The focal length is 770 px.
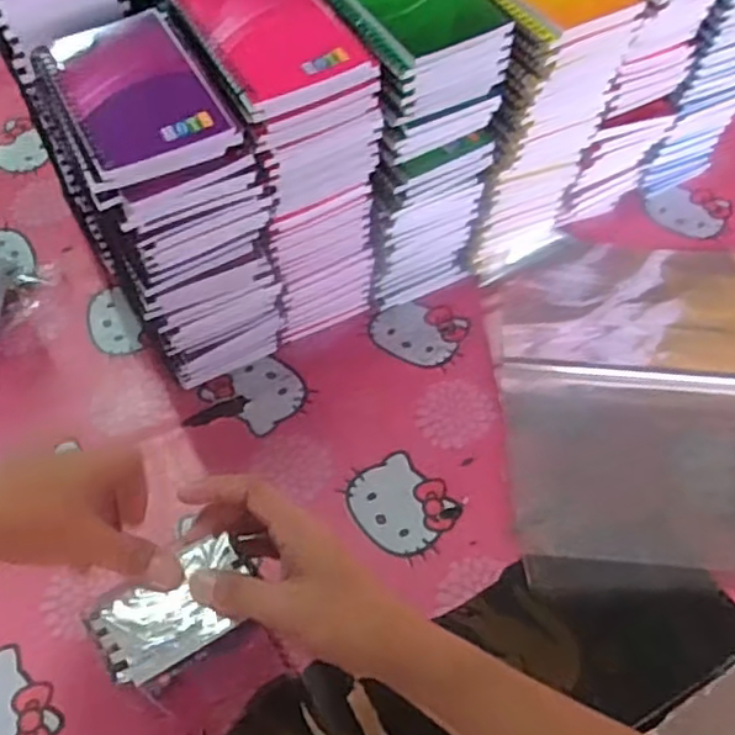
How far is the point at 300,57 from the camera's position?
0.483 meters

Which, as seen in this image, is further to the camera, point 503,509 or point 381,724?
point 503,509

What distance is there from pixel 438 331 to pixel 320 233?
0.162m

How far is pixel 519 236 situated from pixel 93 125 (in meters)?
0.396

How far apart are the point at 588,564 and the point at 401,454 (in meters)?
0.167

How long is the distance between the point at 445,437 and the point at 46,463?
0.334 m

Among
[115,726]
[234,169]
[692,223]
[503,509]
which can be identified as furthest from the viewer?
[692,223]

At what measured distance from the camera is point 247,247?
0.531 m

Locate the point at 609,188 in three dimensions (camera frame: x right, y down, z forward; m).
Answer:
(0.234, -0.174, 0.749)

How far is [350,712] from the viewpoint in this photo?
53.6 cm

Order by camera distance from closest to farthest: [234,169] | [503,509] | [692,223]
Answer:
[234,169]
[503,509]
[692,223]

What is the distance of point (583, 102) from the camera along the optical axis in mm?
602

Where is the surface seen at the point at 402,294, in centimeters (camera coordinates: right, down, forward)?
(3.2, -6.8, 71.1)

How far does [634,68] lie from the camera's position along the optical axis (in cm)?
61.2

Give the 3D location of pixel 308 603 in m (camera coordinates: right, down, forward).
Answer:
(-0.031, 0.125, 0.413)

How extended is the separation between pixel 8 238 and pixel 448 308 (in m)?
0.433

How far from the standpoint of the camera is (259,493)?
17.62 inches

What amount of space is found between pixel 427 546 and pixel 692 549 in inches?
7.92

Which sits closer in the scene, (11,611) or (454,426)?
(11,611)

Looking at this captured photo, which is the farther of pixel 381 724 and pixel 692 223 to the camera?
pixel 692 223

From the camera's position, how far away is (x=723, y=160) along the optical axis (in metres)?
0.830

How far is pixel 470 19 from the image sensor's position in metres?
0.516

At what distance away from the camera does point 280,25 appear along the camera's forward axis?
497mm
